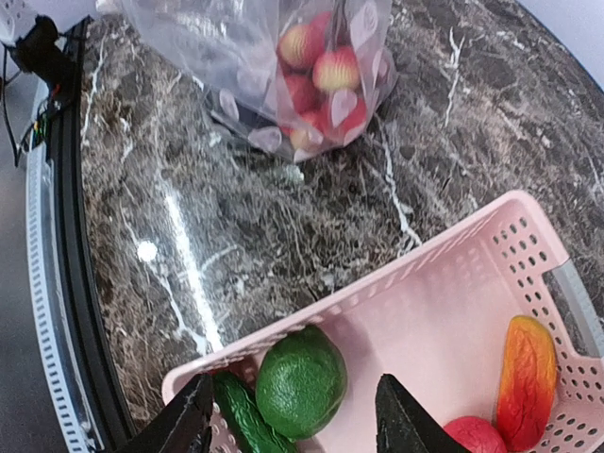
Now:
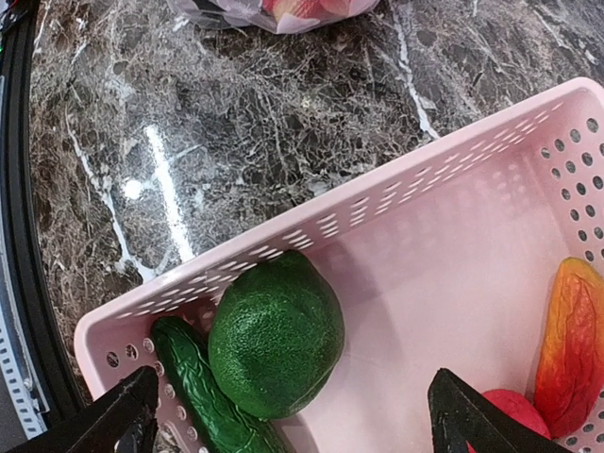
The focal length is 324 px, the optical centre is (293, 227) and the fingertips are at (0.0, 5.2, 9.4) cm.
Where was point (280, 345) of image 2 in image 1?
[306, 386]
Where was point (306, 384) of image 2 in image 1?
[322, 410]
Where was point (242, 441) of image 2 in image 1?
out of view
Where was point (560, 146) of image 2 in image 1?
[504, 236]
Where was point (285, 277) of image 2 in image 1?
[307, 343]
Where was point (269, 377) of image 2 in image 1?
[298, 406]
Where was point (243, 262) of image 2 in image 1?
[280, 334]
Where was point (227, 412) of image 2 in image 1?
[267, 436]
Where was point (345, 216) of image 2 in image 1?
[346, 303]
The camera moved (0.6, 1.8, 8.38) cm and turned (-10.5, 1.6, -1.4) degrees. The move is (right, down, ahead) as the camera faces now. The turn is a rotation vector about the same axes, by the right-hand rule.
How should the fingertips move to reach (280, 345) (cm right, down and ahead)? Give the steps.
Same point in image 1: (306, 386)
Lens distortion: too large to triangulate
Estimated depth ≈ 13.2 cm
Right of the camera ≈ -0.5 cm
Down from the camera ≈ 5.1 cm
Offset = (right, down, depth) − fingertips = (-0.5, 5.1, 13.2) − (0.0, 5.2, 9.4) = (-0.5, -0.1, 3.8) cm
Between the fingers? no
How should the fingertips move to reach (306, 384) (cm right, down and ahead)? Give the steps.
Same point in image 1: (322, 410)
Lens distortion: too large to triangulate
Estimated depth ≈ 13.4 cm
Right of the camera ≈ 0.6 cm
Down from the camera ≈ 7.1 cm
Offset = (right, down, depth) − fingertips = (0.6, 7.1, 13.4) − (0.0, 5.2, 9.4) = (0.6, 1.9, 4.0) cm
Between the fingers? no
